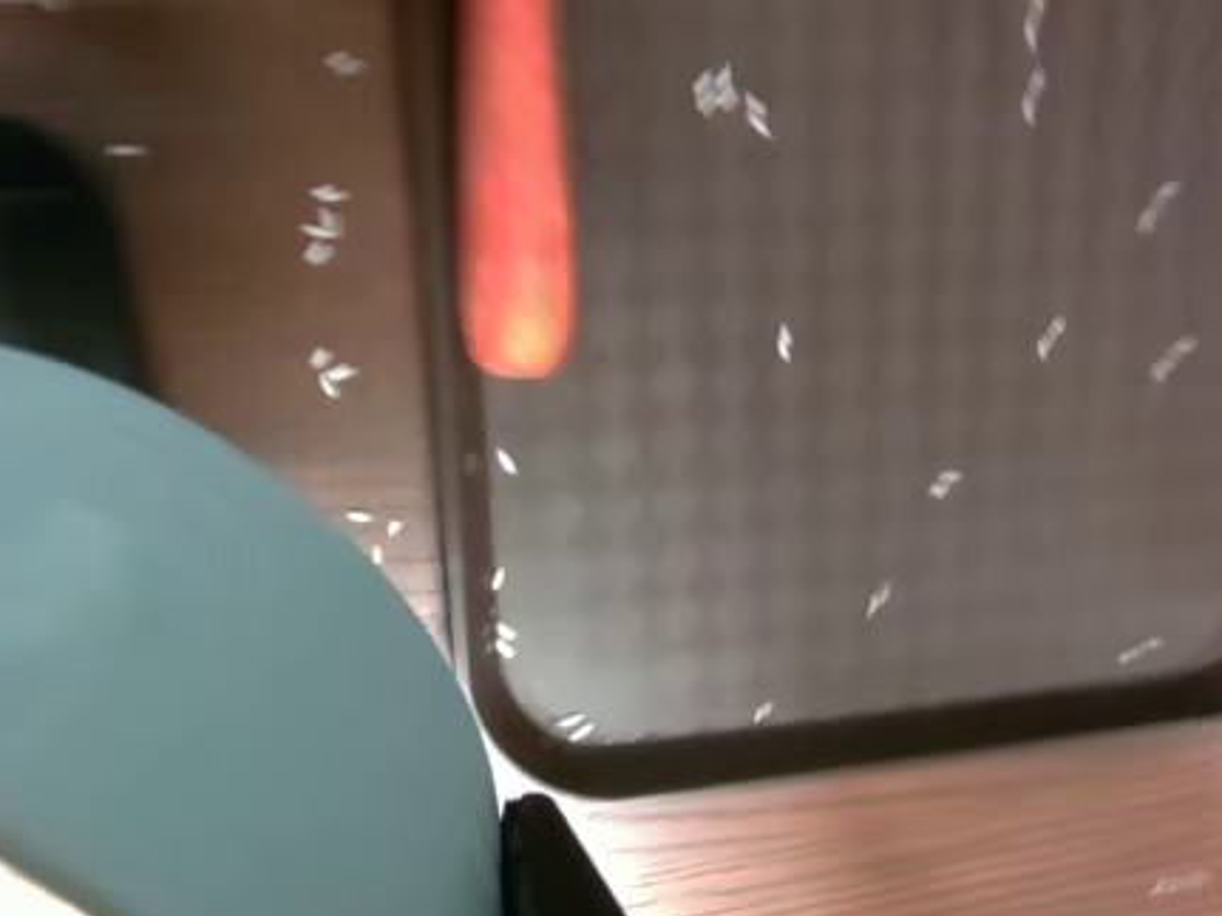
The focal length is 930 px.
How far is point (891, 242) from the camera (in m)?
0.265
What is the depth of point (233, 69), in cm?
23.5
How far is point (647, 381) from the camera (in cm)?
26.3
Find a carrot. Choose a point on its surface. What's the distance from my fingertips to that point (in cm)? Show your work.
Where the fingertips would meet: at (473, 837), depth ≈ 9.5 cm
Carrot: at (511, 112), depth ≈ 22.2 cm
Forward = object depth − fingertip depth = 22.2 − 9.5 = 12.7 cm
Right of the fingertips ≈ 0.8 cm
Down from the fingertips ≈ -13.0 cm
Straight-line distance = √(forward² + right² + down²) = √(12.7² + 0.8² + (-13.0)²) = 18.2 cm
